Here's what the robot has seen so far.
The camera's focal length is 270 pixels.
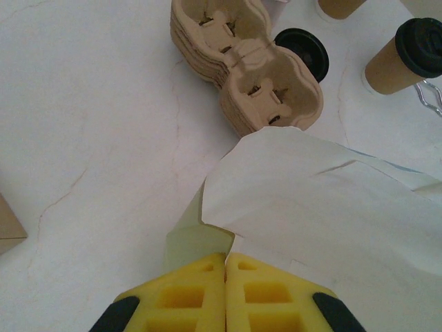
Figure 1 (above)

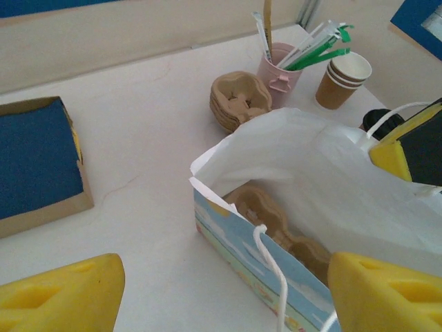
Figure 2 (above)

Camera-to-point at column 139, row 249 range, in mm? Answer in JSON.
{"answer_mm": 426}

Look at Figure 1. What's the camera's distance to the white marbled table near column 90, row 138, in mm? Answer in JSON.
{"answer_mm": 331}

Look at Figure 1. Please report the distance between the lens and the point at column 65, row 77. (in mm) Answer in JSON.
{"answer_mm": 340}

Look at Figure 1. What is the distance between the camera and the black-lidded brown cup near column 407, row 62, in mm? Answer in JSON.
{"answer_mm": 363}

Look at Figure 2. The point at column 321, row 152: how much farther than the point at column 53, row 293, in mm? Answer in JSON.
{"answer_mm": 211}

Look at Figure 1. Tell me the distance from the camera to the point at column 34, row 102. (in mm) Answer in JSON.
{"answer_mm": 325}

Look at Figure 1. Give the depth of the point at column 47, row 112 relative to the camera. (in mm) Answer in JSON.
{"answer_mm": 326}

